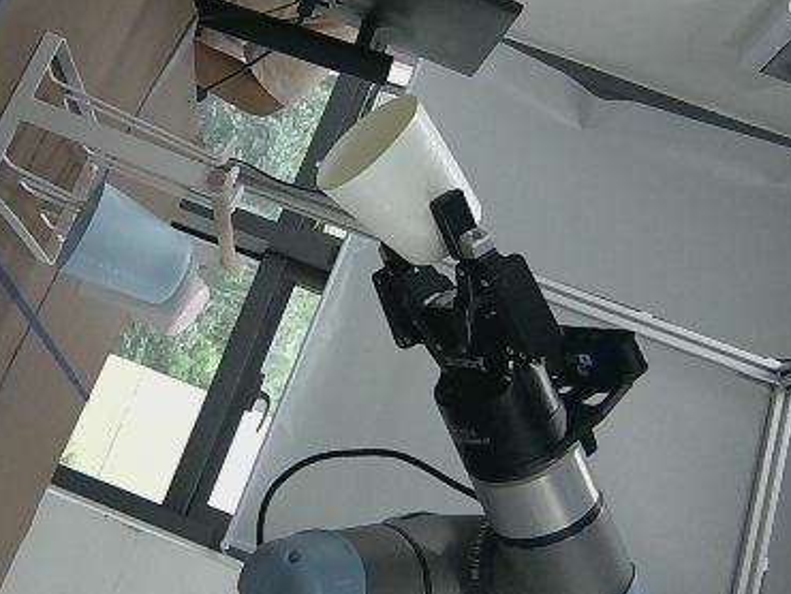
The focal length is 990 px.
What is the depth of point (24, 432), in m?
1.114
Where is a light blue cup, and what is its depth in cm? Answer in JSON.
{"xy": [122, 248], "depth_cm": 72.7}
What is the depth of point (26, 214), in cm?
85.6
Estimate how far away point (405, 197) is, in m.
0.616
